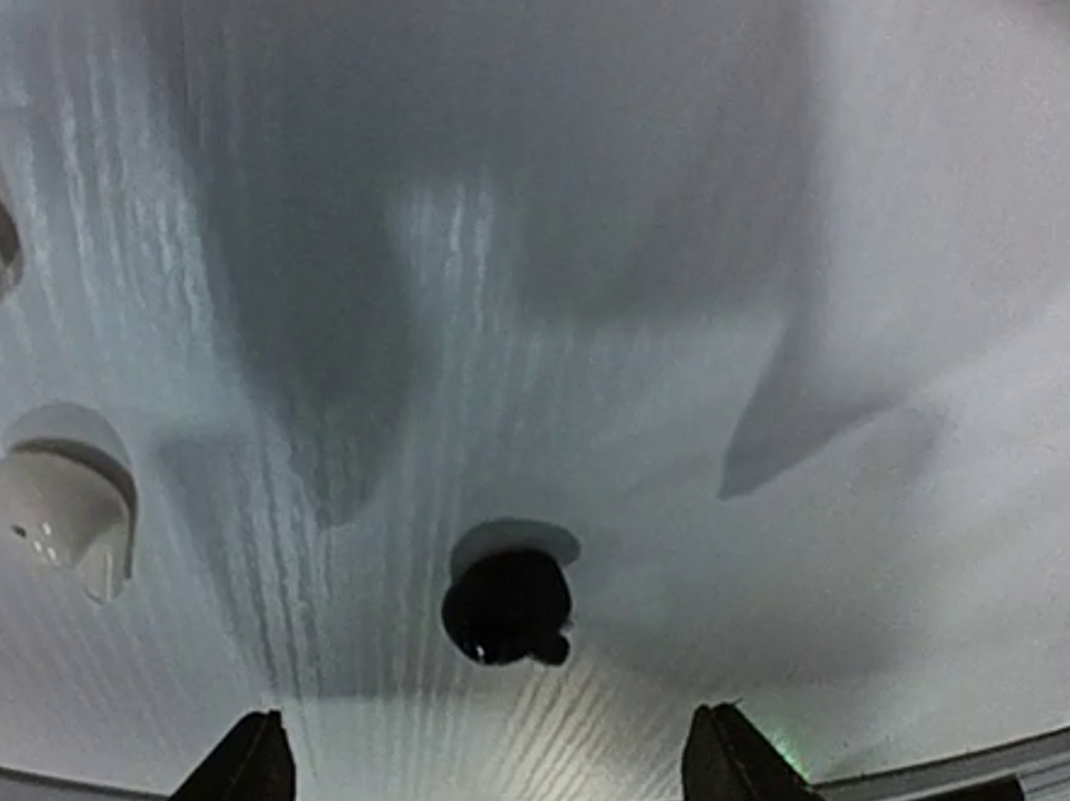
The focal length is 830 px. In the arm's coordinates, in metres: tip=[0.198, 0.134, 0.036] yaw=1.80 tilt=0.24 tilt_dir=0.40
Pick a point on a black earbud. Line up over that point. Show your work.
Black earbud: pixel (510, 605)
Where the gripper would land: (480, 623)
Gap right in the image ≈ 0.005 m
Gap up in the image ≈ 0.002 m
Image right, in the arm's axes = (cos(yaw), sin(yaw)) = (cos(1.80), sin(1.80)) = (-0.227, 0.974)
Image up, in the arm's axes = (-sin(yaw), cos(yaw)) = (-0.974, -0.227)
Move = gap right * image right + gap up * image up = 0.005 * (-0.227, 0.974) + 0.002 * (-0.974, -0.227) = (-0.003, 0.004) m
New position = tip + move = (0.198, 0.134) + (-0.003, 0.004) = (0.195, 0.138) m
Distance to move = sqrt((-0.003)^2 + 0.004^2) = 0.005 m
Lined up before moving (within 0.02 m)? 0.005 < 0.02, so yes
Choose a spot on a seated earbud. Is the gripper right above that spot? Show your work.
Seated earbud: pixel (64, 498)
Where the gripper would land: (480, 623)
Gap right in the image ≈ -0.052 m
Gap up in the image ≈ 0.025 m
Image right, in the arm's axes = (cos(yaw), sin(yaw)) = (cos(1.80), sin(1.80)) = (-0.227, 0.974)
Image up, in the arm's axes = (-sin(yaw), cos(yaw)) = (-0.974, -0.227)
Move = gap right * image right + gap up * image up = -0.052 * (-0.227, 0.974) + 0.025 * (-0.974, -0.227) = (-0.013, -0.056) m
New position = tip + move = (0.198, 0.134) + (-0.013, -0.056) = (0.185, 0.078) m
Distance to move = sqrt((-0.013)^2 + (-0.056)^2) = 0.057 m
Lined up (within 0.02 m)? 0.057 >= 0.02, so no
